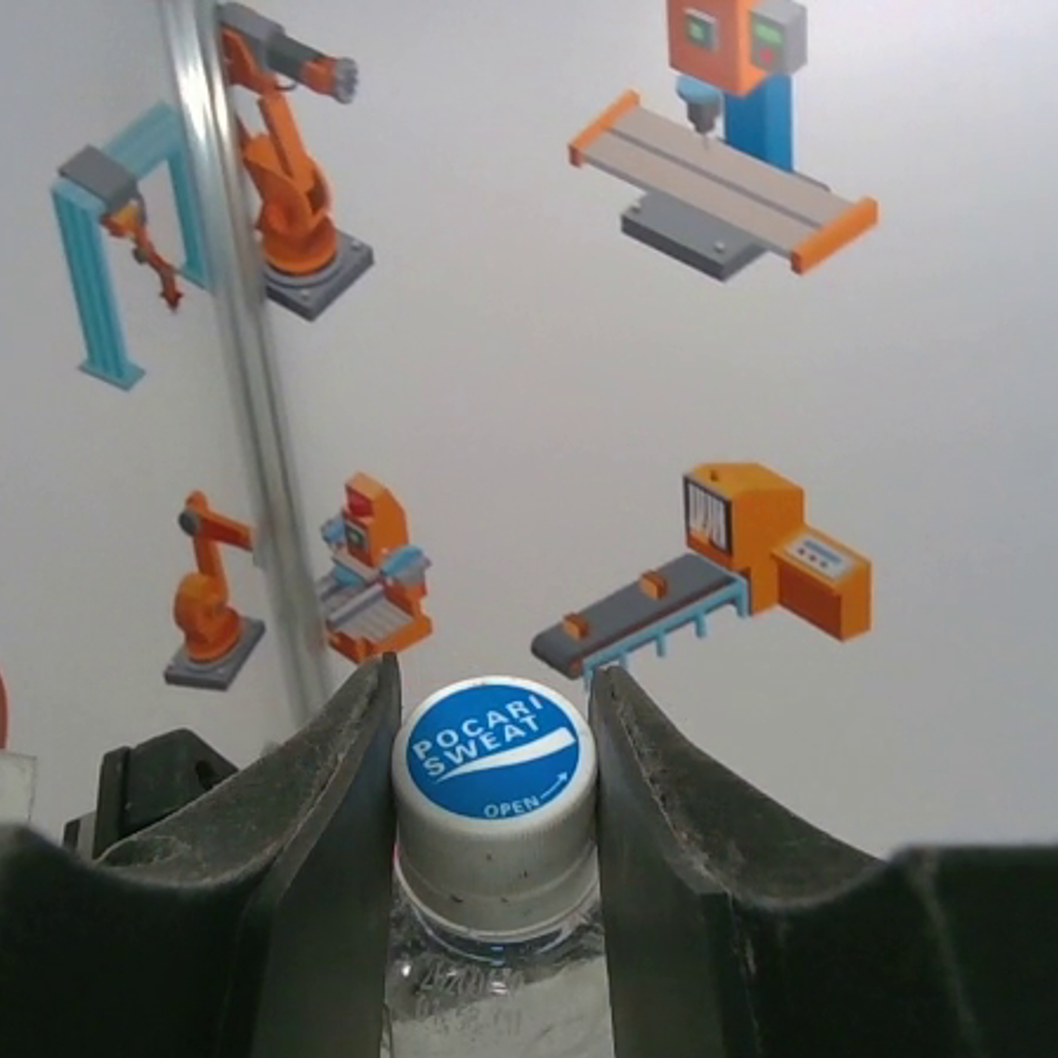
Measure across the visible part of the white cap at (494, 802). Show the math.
Real span: about 3.6 cm
Opposite edges: (494, 676), (494, 936)
Apparent span = 936 - 676 = 260 px
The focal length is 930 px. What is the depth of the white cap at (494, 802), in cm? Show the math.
Depth = focal length * real span / apparent span = 930 * 3.6 / 260 = 12.9 cm
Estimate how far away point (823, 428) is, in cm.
66.1
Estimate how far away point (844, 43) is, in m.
0.581
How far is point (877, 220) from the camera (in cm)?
60.5
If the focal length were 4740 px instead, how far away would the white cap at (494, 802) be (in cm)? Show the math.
Depth = focal length * real span / apparent span = 4740 * 3.6 / 260 = 65.6 cm
